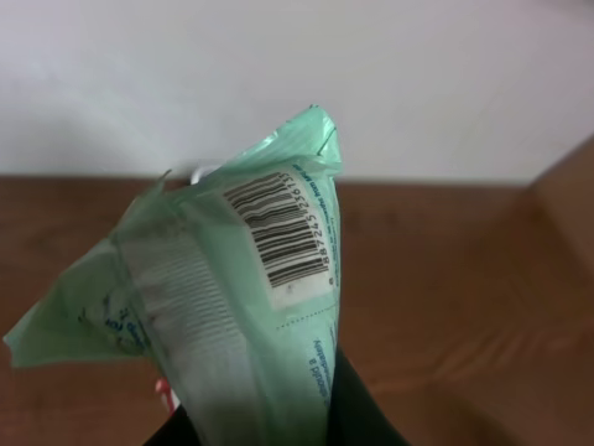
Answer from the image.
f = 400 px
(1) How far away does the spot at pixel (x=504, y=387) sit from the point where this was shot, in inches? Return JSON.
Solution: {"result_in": 23.8}
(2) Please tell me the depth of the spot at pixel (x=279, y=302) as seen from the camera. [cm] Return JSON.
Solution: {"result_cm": 7.0}
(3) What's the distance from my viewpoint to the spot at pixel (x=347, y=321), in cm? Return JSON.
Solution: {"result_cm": 55.9}
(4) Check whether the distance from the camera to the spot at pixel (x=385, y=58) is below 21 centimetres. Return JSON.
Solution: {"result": false}
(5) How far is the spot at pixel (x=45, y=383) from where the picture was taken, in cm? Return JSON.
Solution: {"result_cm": 37.5}
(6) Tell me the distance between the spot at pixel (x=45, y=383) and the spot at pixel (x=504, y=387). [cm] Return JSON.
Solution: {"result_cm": 60.0}
